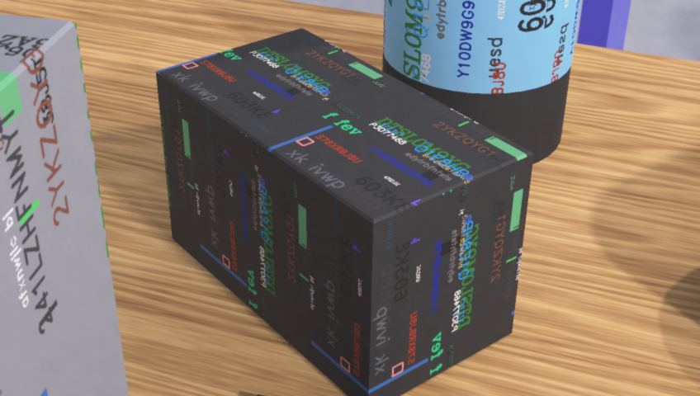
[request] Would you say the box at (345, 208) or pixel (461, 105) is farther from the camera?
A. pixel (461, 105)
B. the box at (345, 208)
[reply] A
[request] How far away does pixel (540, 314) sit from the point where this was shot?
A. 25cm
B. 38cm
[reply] B
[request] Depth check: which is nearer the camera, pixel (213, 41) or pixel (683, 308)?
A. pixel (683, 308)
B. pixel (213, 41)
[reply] A
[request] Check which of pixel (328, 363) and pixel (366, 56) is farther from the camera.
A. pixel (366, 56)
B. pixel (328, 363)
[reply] A
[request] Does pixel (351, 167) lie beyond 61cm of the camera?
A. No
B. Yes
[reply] A
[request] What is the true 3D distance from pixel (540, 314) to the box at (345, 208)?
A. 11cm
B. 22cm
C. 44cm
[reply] A
